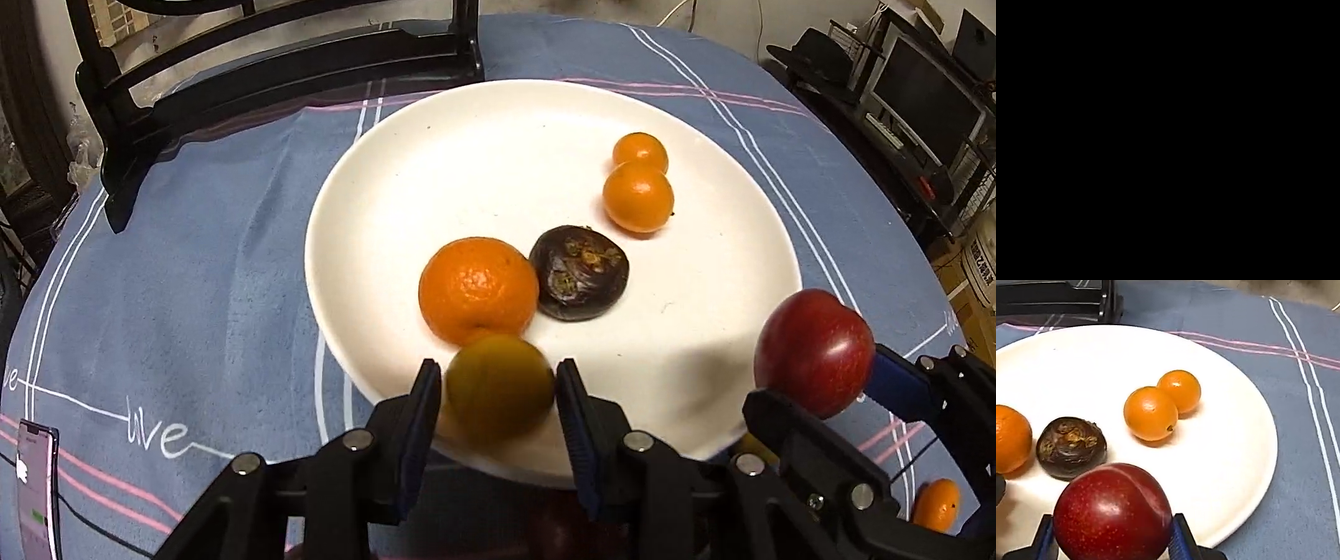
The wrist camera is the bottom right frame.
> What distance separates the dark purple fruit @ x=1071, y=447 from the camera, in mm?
about 194 millimeters
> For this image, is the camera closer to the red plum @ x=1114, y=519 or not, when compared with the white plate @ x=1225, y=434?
yes
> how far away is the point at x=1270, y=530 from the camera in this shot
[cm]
about 19.0 centimeters
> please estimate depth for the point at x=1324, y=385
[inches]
about 12.0 inches
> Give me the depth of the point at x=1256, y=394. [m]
about 0.250 meters
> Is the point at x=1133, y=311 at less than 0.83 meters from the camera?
yes
